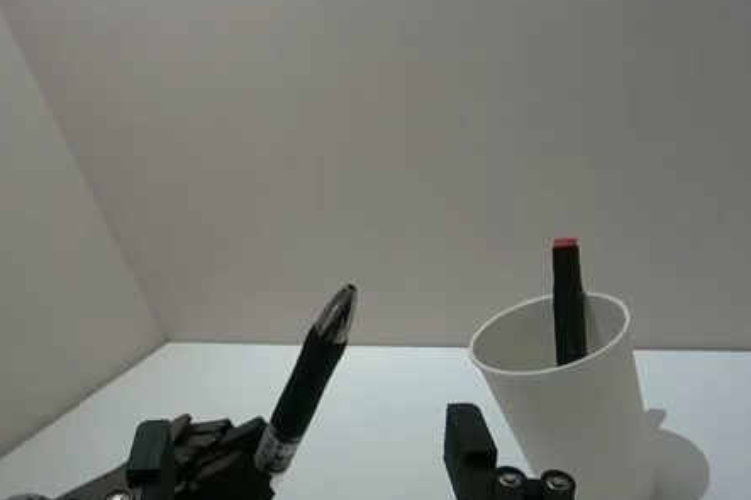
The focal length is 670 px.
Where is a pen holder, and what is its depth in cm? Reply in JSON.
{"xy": [573, 416], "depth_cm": 34.1}
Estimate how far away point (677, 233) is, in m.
0.46
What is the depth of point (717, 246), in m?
0.44
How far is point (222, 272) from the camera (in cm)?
83.2
